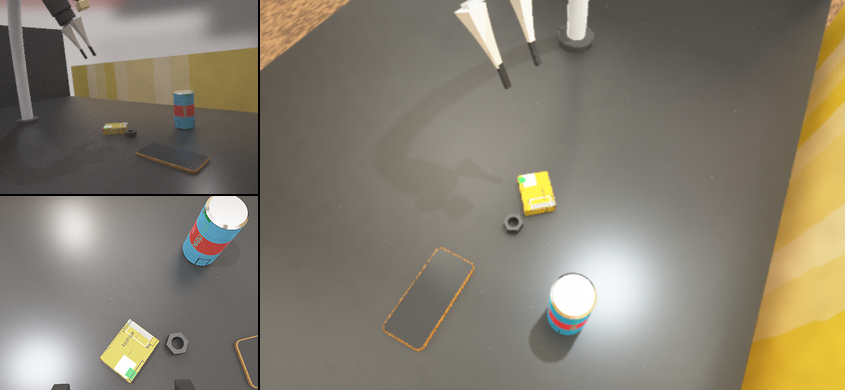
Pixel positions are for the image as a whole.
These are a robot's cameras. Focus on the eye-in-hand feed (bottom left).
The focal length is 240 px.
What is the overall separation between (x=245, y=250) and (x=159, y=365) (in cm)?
28.3

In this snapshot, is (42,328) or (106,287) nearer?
(42,328)

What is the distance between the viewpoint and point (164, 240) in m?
0.476

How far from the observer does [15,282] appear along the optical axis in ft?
1.375

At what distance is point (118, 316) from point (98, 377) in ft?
0.332

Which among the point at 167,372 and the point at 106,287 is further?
the point at 106,287

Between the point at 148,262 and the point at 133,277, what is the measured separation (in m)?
0.042

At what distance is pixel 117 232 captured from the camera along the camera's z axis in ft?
1.552

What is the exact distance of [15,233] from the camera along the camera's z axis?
0.452 m

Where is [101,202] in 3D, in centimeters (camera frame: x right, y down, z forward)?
(-5.5, -18.2, 49.4)

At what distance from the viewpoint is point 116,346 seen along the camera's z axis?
37.5 centimetres

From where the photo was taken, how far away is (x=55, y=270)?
0.433 m

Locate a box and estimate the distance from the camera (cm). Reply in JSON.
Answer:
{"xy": [129, 350], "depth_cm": 37.5}

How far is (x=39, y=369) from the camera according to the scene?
374 mm

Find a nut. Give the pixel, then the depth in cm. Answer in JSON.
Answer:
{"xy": [181, 340], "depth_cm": 39.8}

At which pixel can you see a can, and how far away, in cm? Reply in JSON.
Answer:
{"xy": [215, 228], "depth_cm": 36.0}

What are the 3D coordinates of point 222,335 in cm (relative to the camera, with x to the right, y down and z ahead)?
(16.0, 7.2, 42.0)

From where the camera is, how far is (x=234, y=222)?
1.157ft

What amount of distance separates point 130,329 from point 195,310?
12.4 centimetres
